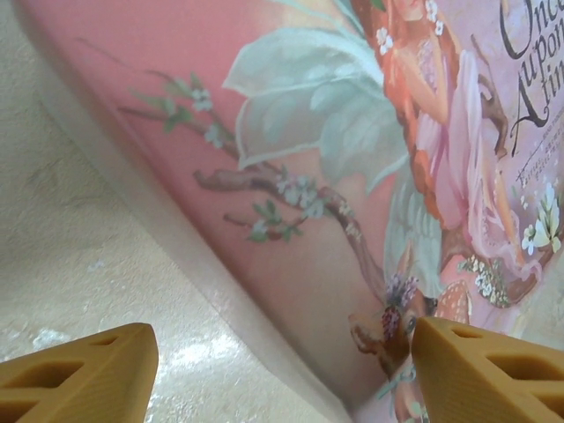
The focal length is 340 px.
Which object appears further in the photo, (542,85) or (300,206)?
(542,85)

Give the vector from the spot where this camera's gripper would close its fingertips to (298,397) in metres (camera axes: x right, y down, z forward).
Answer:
(0.010, 0.069, 0.092)

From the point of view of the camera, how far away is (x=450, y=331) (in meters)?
0.080

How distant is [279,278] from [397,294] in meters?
0.039

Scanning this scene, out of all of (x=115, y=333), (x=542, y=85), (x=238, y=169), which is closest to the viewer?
(x=238, y=169)

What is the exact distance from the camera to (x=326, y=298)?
76 mm

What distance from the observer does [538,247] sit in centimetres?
14.4

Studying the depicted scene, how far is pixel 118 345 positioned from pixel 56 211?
65 millimetres

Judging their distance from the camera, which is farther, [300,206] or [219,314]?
[219,314]

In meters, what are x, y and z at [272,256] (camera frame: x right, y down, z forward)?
(-0.001, 0.009, 0.067)

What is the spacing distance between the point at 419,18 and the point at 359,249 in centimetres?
6.2

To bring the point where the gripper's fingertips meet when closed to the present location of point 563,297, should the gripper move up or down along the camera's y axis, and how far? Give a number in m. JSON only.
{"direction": "down", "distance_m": 0.074}

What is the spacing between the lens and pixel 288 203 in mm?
68

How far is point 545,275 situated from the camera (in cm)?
14.9

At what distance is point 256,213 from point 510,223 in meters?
0.113

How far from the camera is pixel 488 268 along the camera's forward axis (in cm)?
12.1

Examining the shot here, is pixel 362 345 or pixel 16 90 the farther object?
pixel 16 90

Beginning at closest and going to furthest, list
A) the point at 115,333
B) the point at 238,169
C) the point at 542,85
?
1. the point at 238,169
2. the point at 115,333
3. the point at 542,85

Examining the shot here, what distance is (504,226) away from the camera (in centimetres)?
12.6

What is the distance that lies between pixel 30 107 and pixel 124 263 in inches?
2.45

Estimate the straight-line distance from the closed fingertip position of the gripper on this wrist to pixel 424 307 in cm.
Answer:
4.2

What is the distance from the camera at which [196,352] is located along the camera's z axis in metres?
0.151

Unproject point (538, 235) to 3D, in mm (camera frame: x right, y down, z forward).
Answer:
(110, 11, 144)

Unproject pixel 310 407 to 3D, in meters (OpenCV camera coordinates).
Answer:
(0.018, 0.112, 0.192)

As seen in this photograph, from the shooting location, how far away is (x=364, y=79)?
0.255 ft

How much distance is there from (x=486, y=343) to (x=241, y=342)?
0.377 feet

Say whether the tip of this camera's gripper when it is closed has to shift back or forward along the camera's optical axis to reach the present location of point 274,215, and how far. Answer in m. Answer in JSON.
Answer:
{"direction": "back", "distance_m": 0.027}
